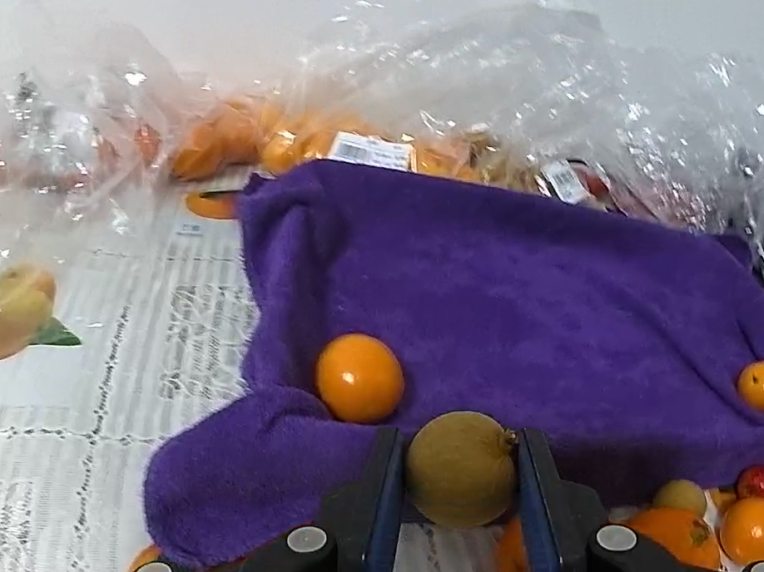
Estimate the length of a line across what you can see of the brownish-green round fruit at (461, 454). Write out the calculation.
Actual span ≈ 2.8 cm
Edges: (461, 411), (461, 528)
Span in pixels = 528 − 411 = 117 px
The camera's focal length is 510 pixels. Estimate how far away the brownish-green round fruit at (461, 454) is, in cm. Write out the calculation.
Distance from the camera = focal length × actual span ÷ span in pixels = 510 × 2.8 ÷ 117 = 12.2 cm
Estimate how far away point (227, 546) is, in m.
0.137
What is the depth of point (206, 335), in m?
0.213
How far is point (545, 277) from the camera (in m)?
0.328
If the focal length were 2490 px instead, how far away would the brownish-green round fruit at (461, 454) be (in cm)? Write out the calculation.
Distance from the camera = focal length × actual span ÷ span in pixels = 2490 × 2.8 ÷ 117 = 59.6 cm
